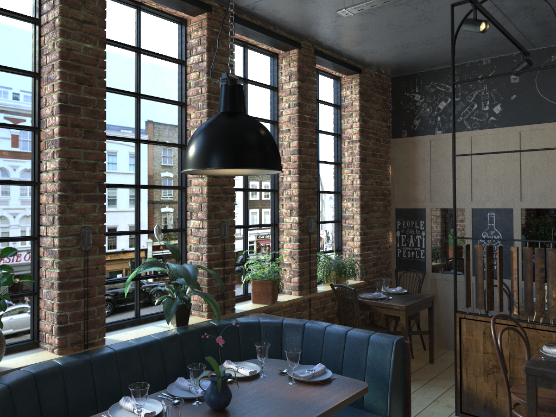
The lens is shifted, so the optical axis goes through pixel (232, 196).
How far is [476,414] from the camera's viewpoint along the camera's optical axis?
12.2 ft

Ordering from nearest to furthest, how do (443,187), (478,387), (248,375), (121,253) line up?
(248,375), (121,253), (478,387), (443,187)

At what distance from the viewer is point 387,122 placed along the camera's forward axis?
6026 millimetres

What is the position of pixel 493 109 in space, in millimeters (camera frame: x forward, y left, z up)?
(5291, -2887, 953)

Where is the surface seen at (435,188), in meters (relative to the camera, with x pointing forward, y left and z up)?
(5.70, -2.41, 0.10)

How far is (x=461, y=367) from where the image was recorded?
381 centimetres

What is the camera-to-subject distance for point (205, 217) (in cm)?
372

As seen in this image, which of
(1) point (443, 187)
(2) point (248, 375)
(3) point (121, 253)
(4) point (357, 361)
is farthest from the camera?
(1) point (443, 187)

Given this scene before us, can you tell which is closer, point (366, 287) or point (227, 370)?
point (227, 370)

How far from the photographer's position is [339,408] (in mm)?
2492

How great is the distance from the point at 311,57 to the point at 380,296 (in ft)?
8.39

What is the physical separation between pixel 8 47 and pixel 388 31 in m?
3.31

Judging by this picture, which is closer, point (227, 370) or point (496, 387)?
point (227, 370)

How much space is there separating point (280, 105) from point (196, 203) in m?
1.56

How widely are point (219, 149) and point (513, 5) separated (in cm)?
320

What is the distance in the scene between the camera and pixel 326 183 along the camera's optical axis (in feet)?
18.0

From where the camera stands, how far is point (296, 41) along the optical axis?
181 inches

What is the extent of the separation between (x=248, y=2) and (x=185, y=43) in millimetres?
602

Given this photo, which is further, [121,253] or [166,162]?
[166,162]

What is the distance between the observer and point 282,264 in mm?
4720

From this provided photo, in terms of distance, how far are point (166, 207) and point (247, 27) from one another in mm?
1678

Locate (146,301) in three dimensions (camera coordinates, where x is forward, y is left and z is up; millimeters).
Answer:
(3623, 647, -799)

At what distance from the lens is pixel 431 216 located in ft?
18.8
